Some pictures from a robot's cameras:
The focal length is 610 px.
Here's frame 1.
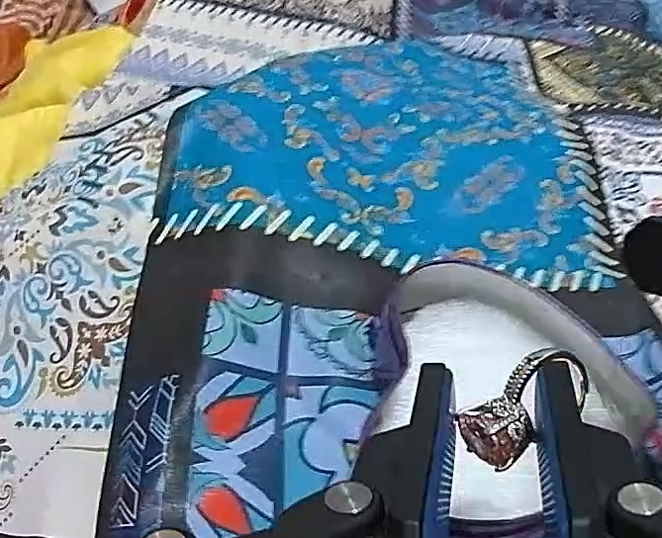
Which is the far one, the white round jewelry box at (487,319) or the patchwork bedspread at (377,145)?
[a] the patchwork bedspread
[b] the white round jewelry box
a
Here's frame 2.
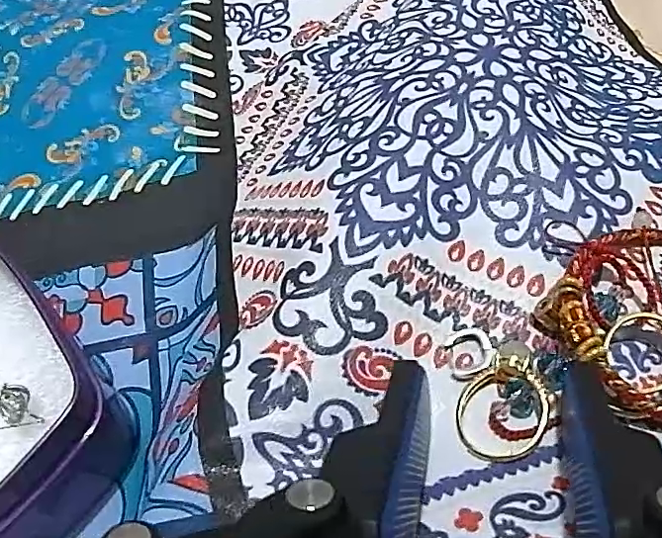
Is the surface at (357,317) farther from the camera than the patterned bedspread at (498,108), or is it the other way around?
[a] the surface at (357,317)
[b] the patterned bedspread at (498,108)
b
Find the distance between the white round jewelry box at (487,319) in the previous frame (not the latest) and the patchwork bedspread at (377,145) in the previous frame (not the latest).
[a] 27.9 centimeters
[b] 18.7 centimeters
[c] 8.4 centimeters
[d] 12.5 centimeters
d
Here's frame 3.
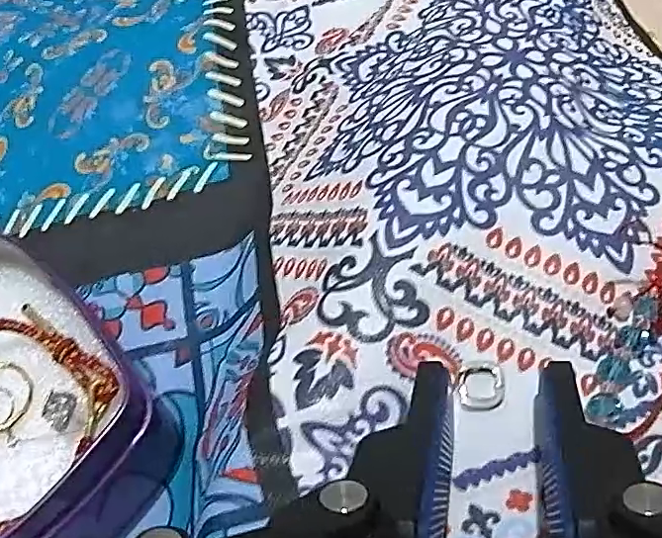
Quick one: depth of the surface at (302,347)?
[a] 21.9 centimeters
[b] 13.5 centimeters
b
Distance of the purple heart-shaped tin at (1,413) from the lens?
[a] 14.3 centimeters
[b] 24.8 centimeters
a
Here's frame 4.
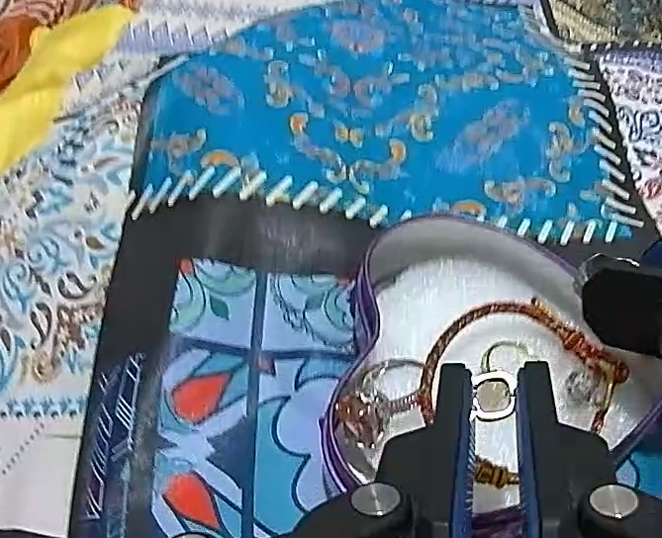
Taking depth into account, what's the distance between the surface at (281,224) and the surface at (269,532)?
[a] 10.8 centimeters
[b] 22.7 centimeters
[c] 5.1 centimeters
a
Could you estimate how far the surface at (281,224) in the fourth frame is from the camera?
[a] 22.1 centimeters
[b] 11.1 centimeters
a
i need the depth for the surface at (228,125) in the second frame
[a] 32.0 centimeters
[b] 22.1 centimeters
b
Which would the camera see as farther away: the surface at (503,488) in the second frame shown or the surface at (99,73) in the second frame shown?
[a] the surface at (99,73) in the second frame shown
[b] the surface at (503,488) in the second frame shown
a
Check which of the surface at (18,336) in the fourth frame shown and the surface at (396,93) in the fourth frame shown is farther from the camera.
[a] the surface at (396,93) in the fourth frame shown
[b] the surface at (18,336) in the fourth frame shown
a
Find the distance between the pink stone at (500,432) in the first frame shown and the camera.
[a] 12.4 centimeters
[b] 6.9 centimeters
a
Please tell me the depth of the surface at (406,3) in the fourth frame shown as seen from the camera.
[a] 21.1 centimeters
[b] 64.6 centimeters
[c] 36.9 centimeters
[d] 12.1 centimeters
c
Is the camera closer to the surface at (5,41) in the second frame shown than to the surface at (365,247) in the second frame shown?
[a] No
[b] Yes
a
